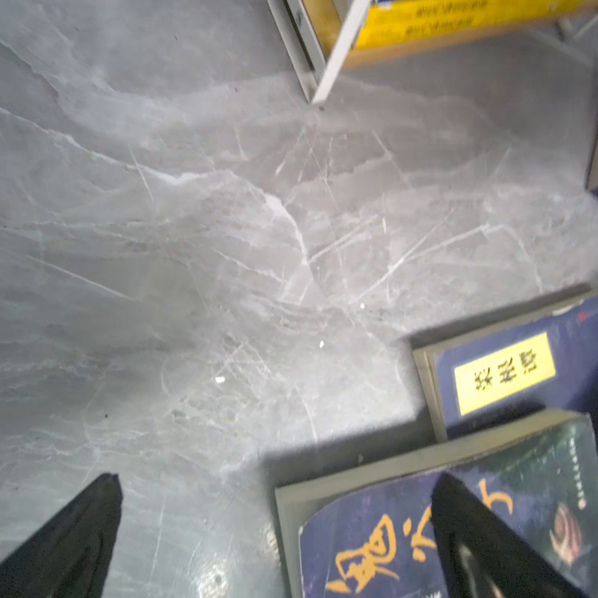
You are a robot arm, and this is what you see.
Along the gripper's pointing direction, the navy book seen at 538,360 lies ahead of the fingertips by 138 millimeters.
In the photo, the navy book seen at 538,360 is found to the right of the gripper.
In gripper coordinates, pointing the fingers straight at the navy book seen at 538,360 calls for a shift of 195 millimeters right and 58 millimeters down.
